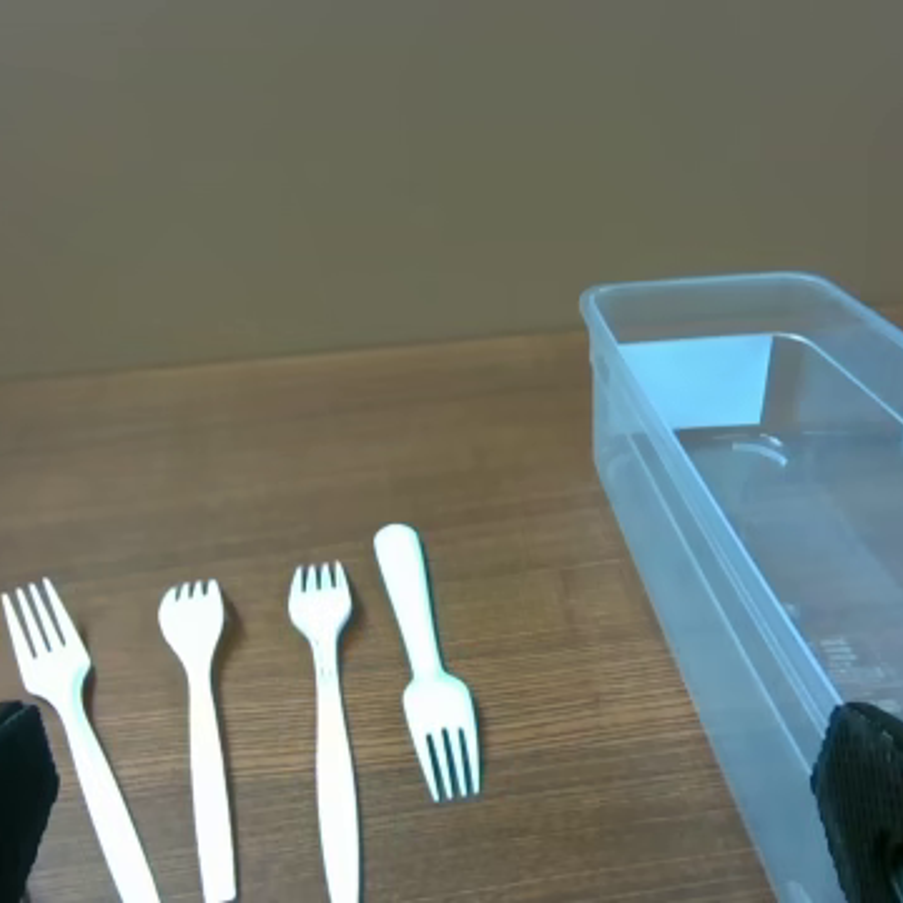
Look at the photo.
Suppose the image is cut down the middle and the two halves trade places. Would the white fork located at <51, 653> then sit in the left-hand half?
No

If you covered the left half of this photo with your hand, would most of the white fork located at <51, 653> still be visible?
No

